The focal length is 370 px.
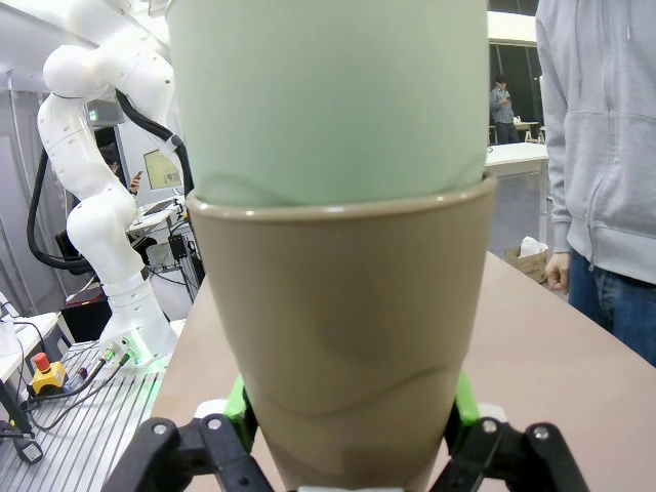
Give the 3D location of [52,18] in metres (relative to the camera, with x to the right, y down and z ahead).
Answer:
(-1.878, -1.612, 1.594)

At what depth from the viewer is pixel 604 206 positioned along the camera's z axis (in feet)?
1.61

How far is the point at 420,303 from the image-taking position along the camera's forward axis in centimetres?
7.0

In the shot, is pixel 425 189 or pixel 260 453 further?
pixel 260 453

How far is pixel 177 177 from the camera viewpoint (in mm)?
2913

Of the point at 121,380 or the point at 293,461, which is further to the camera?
the point at 121,380

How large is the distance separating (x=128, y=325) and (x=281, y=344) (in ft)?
2.71

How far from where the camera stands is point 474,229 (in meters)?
0.07

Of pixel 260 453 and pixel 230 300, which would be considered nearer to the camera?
pixel 230 300

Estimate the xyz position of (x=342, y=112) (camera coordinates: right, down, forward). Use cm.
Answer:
(0.2, -2.3, 5.7)

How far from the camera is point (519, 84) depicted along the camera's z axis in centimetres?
499.3

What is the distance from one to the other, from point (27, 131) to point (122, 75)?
14.125 ft

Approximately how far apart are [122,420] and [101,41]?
350.5 centimetres

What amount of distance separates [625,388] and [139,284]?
89.3 centimetres

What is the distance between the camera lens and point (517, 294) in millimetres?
530

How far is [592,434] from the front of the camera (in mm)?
259

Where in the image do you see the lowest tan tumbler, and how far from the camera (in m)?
(343, 309), 0.068 m

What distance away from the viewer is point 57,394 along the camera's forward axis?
65.6cm
